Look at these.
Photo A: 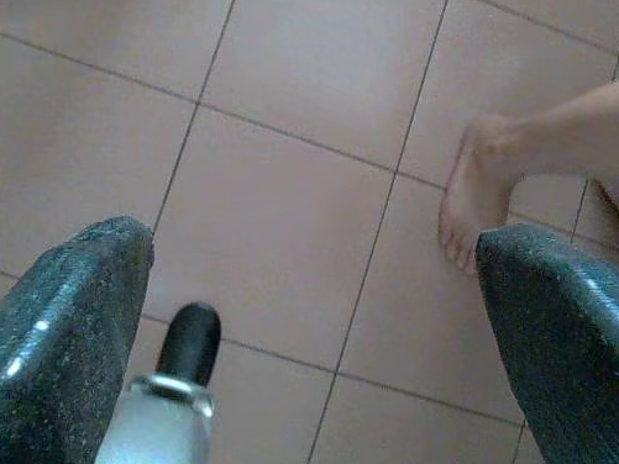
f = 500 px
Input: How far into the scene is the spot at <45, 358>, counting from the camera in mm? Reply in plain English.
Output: Close to 59 millimetres.
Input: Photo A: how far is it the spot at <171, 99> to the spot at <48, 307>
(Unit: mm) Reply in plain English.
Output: I get 655 millimetres.
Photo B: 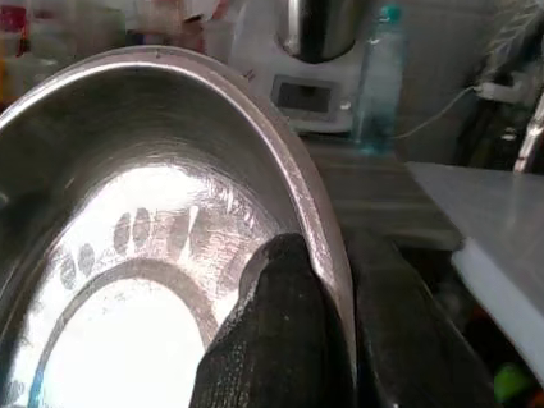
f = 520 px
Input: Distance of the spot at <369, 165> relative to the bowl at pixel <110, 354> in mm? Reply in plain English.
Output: Roughly 698 millimetres.
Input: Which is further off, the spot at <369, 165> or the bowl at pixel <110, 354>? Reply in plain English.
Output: Probably the spot at <369, 165>.
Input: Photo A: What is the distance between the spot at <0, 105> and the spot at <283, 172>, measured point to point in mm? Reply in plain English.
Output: I'd say 385 millimetres.
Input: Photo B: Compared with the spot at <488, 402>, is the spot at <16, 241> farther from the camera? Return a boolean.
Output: True
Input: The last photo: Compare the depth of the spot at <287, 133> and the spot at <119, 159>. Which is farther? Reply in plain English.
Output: Farther: the spot at <119, 159>
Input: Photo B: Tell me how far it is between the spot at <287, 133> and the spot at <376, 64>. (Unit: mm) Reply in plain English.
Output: My estimate is 778 millimetres.
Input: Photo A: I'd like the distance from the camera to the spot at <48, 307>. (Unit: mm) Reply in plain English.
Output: Somewhere near 62 millimetres.
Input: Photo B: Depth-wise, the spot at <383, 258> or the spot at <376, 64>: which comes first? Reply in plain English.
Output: The closer one is the spot at <383, 258>.
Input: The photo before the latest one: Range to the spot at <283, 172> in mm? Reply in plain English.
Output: 698 millimetres or so.
